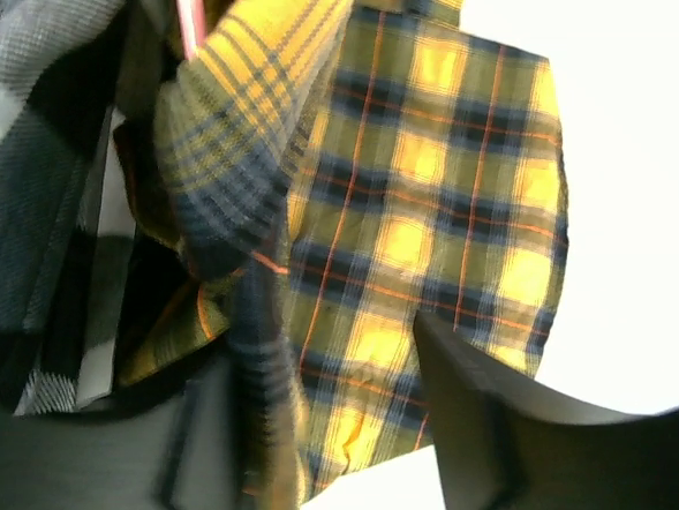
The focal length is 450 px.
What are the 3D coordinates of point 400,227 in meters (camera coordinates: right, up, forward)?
(0.062, 0.027, 0.451)

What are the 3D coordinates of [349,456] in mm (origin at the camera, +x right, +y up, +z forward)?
(10, -193, 429)

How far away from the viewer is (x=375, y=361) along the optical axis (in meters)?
0.436

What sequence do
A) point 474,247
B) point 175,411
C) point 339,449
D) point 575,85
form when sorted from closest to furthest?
1. point 175,411
2. point 339,449
3. point 474,247
4. point 575,85

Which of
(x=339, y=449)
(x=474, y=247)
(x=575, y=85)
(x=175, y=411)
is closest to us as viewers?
(x=175, y=411)

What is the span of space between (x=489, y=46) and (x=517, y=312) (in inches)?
11.03

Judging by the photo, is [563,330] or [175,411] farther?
[563,330]

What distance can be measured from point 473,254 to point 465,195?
6.6 cm

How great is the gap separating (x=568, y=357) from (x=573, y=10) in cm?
39.1

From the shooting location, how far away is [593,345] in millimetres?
483

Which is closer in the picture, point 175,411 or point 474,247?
point 175,411

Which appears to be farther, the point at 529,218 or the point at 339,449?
the point at 529,218

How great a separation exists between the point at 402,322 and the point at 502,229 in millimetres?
147

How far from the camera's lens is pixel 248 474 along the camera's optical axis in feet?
0.364

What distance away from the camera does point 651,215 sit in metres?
0.499

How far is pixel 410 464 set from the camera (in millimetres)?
461

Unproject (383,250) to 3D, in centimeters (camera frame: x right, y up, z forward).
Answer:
(4.3, 0.4, 44.2)

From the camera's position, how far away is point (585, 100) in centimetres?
50.7

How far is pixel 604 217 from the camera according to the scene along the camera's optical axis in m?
0.496

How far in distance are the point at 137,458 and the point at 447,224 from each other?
1.438ft

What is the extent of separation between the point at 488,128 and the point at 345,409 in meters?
0.328

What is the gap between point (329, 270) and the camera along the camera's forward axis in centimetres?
43.7

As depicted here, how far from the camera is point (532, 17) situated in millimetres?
518
